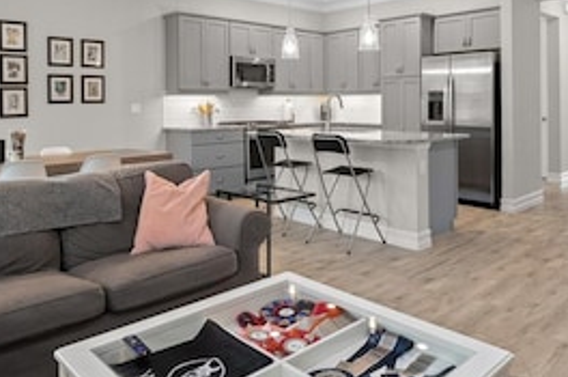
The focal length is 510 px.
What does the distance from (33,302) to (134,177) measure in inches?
39.1

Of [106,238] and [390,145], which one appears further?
[390,145]

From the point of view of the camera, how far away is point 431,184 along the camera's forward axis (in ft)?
15.2

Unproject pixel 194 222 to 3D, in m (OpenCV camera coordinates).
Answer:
(-0.49, 0.16, 2.87)

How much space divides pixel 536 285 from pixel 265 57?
15.6ft

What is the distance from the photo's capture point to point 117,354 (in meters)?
1.77

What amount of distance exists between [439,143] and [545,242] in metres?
1.23

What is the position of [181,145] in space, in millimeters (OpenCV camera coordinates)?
(-1269, -589, 6330)

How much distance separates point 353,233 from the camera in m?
4.87

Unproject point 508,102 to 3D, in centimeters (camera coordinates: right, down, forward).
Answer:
(250, -100, 561)

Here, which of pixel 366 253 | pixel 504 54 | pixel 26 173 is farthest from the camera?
pixel 504 54

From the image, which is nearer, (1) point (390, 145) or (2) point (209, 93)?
(1) point (390, 145)

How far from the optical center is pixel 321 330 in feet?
6.41

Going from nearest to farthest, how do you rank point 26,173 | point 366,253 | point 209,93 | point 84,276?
point 84,276
point 26,173
point 366,253
point 209,93

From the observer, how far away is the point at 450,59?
6.10 m

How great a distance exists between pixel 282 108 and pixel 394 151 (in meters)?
3.74

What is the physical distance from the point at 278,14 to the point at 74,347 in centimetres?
662

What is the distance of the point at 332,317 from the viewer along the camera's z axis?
202cm

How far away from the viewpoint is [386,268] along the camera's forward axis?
3.96 metres

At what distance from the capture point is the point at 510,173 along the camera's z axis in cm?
574

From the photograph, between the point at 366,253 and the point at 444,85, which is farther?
the point at 444,85

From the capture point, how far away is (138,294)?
2.43 metres

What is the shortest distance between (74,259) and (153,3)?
430 centimetres
